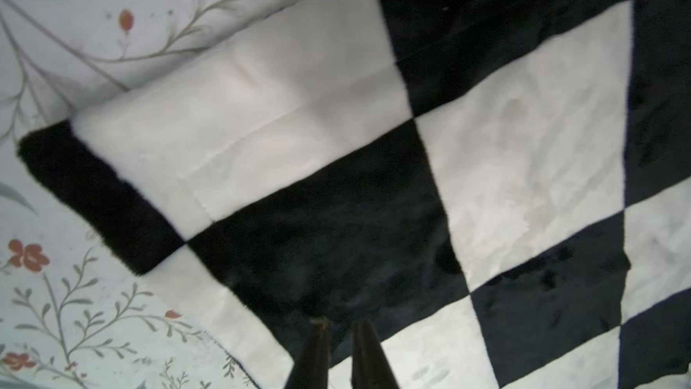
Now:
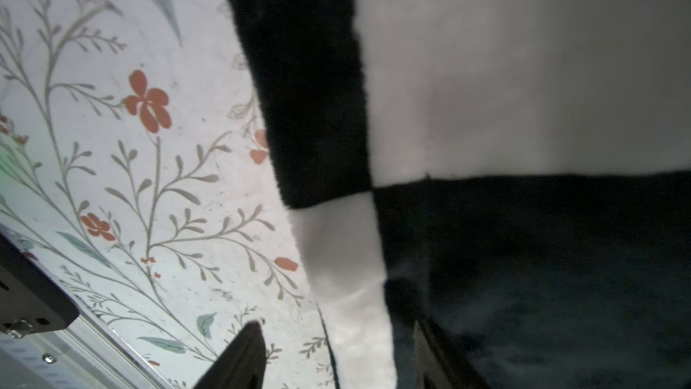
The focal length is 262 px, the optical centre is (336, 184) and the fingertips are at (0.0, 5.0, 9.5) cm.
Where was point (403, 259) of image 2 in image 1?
[228, 272]
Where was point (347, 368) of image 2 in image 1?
[249, 365]
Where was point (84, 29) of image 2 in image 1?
out of view
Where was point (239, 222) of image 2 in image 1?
[126, 301]
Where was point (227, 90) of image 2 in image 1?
[78, 225]
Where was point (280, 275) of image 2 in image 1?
[176, 323]
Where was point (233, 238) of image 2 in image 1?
[128, 315]
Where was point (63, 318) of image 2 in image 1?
out of view
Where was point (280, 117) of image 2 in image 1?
[105, 230]
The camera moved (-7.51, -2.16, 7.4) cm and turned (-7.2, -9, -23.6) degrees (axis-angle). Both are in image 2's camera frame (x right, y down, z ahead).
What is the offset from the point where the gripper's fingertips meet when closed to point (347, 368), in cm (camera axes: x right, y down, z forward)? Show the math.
Match in image 1: (249, 365)
Lens distortion: small
Without the rotation = (249, 365) rotated by (7.2, 9, 23.6) degrees = (245, 278)
Shift in x = 245 − 347 = -102 px
Pixels from centre = 245 − 336 = -91 px
Depth = (focal length × move right − pixels from centre × move ahead) ÷ shift = (262 × (-7.51) − (-91) × 7.4) ÷ (-102) = (-1967.62 − (-673.4)) ÷ (-102) = -1294.22 ÷ (-102) = 12.7 cm
Right of the camera ≈ 0.6 cm
Down from the camera ≈ 8.4 cm
Offset = (right, down, depth) − fingertips = (0.6, 8.4, 12.7) − (0.0, 5.0, 9.5) = (0.6, 3.4, 3.2) cm
Between the fingers? no
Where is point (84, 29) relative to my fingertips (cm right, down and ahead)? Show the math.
Match in image 1: out of view, so can't triangulate
Depth by eye ≈ 8.7 cm
Right of the camera ≈ -8.4 cm
Down from the camera ≈ -4.9 cm
Offset = (right, down, depth) − fingertips = (-8.4, -4.9, 8.7) − (0.0, 5.0, 9.5) = (-8.4, -9.9, -0.8) cm
Between the fingers? no
